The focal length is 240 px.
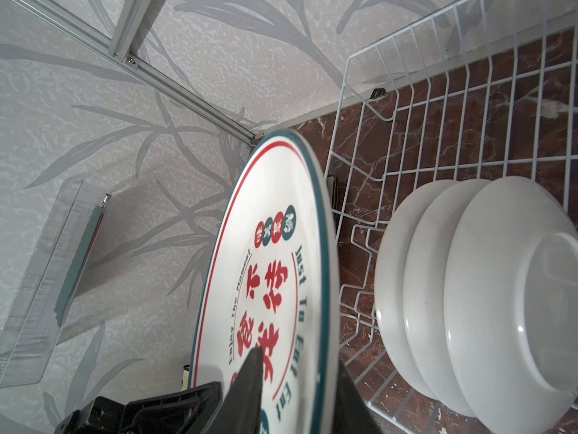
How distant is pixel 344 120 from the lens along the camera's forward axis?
537mm

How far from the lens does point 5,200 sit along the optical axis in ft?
1.577

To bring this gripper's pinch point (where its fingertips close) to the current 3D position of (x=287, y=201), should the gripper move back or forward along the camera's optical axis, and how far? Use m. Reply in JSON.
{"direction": "forward", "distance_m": 0.052}

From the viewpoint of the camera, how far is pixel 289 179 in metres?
0.143

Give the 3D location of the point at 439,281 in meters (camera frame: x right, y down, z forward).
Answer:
(0.112, 0.045, 0.181)

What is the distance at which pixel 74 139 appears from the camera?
0.549 meters

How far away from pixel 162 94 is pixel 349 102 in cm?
50.2

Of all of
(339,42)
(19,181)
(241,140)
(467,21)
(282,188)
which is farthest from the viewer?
(241,140)

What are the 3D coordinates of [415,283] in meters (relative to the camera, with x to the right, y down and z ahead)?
(0.099, 0.049, 0.189)

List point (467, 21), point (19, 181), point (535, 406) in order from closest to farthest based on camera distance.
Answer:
point (535, 406) < point (467, 21) < point (19, 181)

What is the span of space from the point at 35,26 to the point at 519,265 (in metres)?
0.859

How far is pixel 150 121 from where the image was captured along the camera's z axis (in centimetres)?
65.4

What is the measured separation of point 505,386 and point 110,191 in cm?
74.7

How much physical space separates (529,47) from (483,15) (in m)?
0.073

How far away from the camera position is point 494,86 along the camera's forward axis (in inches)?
13.73

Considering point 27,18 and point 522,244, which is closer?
point 522,244

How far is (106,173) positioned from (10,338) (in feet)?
1.178

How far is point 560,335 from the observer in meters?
0.182

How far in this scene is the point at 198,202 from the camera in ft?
2.451

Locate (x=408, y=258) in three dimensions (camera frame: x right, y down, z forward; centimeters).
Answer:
(9.6, 3.1, 19.8)

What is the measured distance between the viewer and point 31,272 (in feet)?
1.613

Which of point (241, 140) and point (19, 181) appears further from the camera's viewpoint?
point (241, 140)

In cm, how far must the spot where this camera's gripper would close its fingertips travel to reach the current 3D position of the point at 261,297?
6.1

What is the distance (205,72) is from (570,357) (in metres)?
0.740

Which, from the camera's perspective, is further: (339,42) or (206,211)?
(206,211)

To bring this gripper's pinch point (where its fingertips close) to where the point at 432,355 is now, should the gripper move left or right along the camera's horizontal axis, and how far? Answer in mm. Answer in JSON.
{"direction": "right", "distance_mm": 109}

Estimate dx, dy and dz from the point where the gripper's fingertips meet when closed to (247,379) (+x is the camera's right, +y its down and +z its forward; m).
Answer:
(-0.012, -0.005, -0.020)
